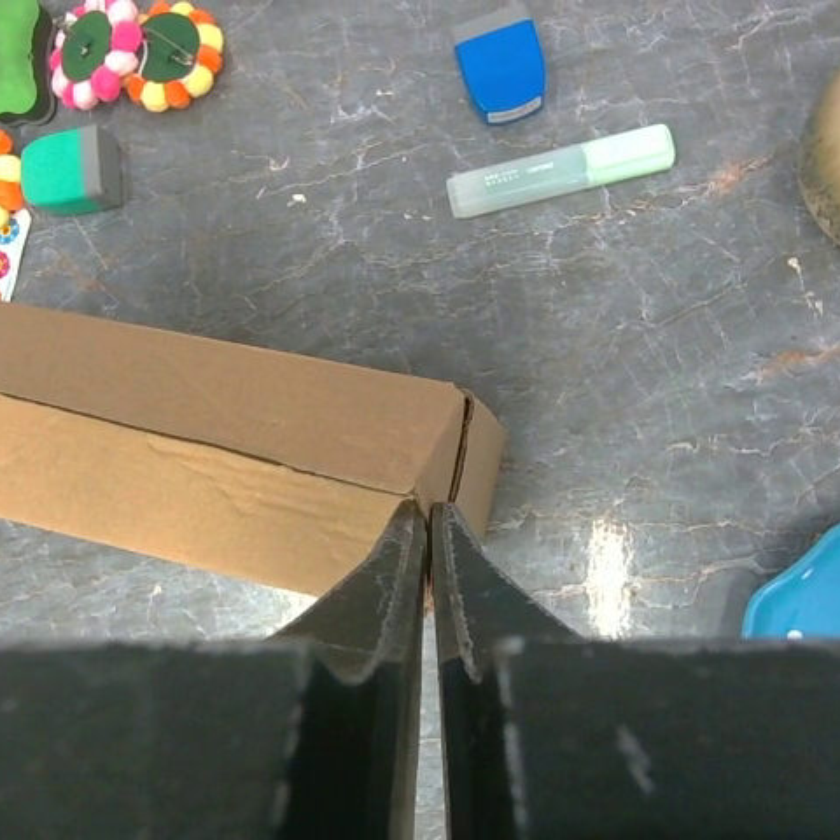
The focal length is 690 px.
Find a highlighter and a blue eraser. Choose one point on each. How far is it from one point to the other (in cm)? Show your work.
Highlighter: pixel (637, 153), depth ~ 34.5 cm
Blue eraser: pixel (501, 62), depth ~ 35.4 cm
Gap in the image plane ~ 8.5 cm
Depth gap = 35.4 - 34.5 = 0.9 cm
Distance = sqrt(gap in the image plane**2 + depth gap**2) = sqrt(8.5**2 + 0.9**2) = 8.5 cm
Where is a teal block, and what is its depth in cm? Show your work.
Position in the image: (69, 167)
Edge pixels: (21, 175), (120, 168)
Size in the image = sqrt((120 - 21)**2 + (175 - 168)**2) = 99 px
True size ~ 5.7 cm
Distance = focal length * true size / size in the image = 690 * 5.7 / 99 = 39.7 cm
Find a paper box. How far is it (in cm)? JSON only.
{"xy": [259, 464], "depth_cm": 17.7}
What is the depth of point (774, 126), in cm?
35.2
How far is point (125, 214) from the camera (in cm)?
40.2
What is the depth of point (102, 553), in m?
0.386
